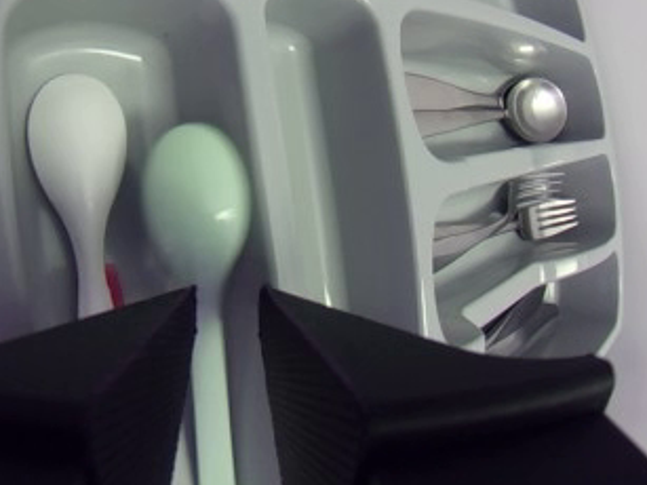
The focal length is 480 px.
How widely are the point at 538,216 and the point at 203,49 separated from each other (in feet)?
0.817

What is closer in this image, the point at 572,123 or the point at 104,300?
the point at 104,300

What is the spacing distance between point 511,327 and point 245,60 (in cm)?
23.5

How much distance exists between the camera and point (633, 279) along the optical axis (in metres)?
0.536

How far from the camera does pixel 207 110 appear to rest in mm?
122

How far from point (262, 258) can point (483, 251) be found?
169 mm

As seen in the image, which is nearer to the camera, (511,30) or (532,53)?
(511,30)

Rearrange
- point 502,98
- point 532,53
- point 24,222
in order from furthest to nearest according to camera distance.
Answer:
point 502,98, point 532,53, point 24,222

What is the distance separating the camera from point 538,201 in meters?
0.287

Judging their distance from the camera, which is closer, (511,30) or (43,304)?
(43,304)

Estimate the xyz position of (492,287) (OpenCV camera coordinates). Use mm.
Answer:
(84, 24, 228)

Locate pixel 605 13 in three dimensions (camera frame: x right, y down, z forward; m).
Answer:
(0.354, -0.249, 0.455)

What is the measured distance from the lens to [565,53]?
256mm

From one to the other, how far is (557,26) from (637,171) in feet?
1.023

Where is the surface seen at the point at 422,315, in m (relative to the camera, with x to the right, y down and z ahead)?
(0.032, 0.023, 0.149)

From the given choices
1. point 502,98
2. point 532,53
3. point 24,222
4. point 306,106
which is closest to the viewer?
point 24,222

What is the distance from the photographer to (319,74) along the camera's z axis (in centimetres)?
15.5

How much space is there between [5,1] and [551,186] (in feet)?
1.046

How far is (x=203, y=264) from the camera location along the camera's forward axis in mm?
114

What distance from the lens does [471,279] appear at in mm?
233

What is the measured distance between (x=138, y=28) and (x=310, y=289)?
0.325 feet

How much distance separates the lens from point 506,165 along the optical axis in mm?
235

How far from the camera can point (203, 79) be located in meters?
0.121
